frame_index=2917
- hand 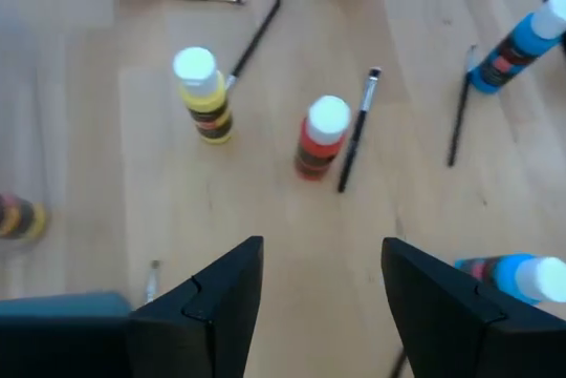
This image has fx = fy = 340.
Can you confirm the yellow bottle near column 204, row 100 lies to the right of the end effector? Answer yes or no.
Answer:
no
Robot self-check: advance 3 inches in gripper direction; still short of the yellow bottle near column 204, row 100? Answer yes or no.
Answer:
yes
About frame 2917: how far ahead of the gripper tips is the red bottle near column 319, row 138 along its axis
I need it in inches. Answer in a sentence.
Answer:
Counting only the direction the gripper points, the red bottle near column 319, row 138 is ahead of the jaw tips by 5.1 inches.
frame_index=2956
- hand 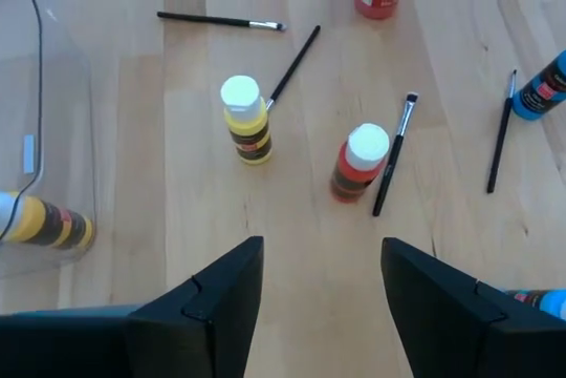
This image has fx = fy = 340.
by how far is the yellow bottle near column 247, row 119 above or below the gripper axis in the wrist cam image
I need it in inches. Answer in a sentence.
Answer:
In end-effector coordinates, the vertical delta from the gripper's pointing axis to the yellow bottle near column 247, row 119 is 0.8 inches up.
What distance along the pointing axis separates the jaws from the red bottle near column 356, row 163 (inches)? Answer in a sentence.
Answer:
The approach depth from the fingertips to the red bottle near column 356, row 163 is about 5.0 inches.
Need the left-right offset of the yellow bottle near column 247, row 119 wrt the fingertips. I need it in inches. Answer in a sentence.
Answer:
I need to move sideways to line up with the yellow bottle near column 247, row 119, and the move is 1.6 inches to the left.
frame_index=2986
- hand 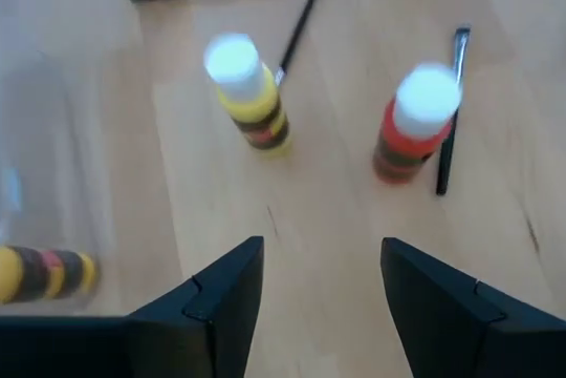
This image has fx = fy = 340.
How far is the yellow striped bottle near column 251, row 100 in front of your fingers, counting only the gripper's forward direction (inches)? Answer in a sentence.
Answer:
The axial distance from the jaws to the yellow striped bottle near column 251, row 100 is 3.5 inches.
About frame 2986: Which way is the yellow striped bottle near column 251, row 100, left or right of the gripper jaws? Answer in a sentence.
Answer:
Relative to the gripper, the yellow striped bottle near column 251, row 100 is on the left.
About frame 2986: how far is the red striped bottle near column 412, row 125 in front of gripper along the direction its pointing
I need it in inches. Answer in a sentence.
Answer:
The approach-axis offset between the TCP and the red striped bottle near column 412, row 125 is 2.3 inches.
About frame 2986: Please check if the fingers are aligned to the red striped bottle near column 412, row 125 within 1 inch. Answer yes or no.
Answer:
no
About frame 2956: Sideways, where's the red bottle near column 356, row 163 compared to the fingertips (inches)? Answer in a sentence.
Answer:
The left-right offset of the red bottle near column 356, row 163 with respect to the end effector is 1.4 inches to the right.
